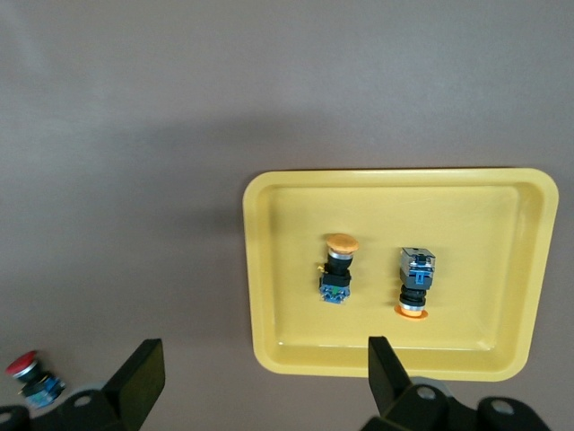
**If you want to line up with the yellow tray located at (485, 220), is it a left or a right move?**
Right.

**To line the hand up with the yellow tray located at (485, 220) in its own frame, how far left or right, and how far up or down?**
Right 239 millimeters / up 29 millimeters.

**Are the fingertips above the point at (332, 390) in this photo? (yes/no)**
Yes.

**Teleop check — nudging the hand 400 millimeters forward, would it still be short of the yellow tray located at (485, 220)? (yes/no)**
No.

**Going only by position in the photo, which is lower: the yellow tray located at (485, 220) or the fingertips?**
The fingertips.

